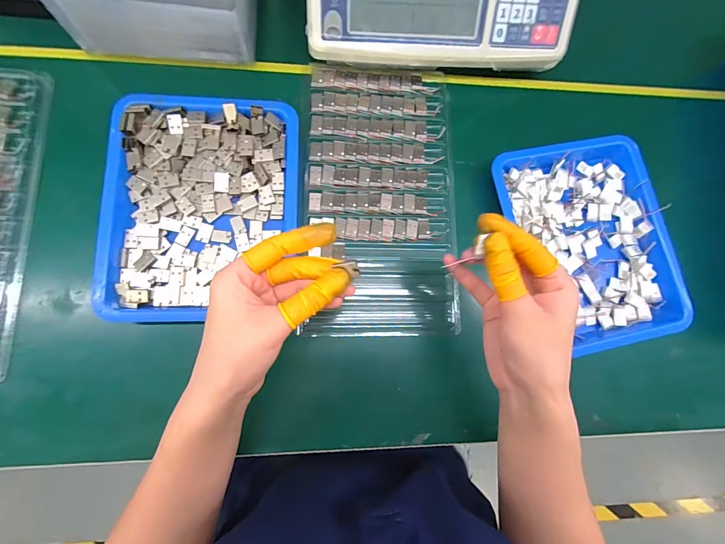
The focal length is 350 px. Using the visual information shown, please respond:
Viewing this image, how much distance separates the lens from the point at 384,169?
36.8 cm

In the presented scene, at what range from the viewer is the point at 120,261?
0.32 metres

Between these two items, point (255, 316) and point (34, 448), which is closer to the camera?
point (255, 316)

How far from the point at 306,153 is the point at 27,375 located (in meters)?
0.33

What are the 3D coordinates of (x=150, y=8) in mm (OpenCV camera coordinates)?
(-199, -247, 324)

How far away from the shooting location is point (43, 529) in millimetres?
1005

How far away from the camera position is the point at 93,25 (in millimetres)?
324

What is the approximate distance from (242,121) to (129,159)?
110mm

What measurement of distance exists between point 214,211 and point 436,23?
0.29m

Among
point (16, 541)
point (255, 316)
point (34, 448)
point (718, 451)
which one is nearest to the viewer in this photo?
point (255, 316)

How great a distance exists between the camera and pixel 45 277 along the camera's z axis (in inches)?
12.73

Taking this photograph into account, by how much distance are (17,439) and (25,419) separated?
0.02 m

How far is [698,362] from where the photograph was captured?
1.226 feet

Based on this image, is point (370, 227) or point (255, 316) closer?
point (255, 316)

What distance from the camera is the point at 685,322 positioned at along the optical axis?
35.3 centimetres

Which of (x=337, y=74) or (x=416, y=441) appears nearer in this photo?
(x=416, y=441)

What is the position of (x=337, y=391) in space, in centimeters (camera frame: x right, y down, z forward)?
(-2.6, 12.2, 35.5)

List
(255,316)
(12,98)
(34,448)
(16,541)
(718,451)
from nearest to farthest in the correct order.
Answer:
(255,316) → (34,448) → (12,98) → (16,541) → (718,451)

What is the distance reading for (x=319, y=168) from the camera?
35.9 cm

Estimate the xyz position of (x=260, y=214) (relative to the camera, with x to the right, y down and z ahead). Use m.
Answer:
(-0.101, -0.057, 0.343)

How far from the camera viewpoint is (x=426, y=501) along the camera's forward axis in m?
0.25

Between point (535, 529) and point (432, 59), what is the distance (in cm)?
44.4

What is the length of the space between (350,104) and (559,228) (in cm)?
26.2
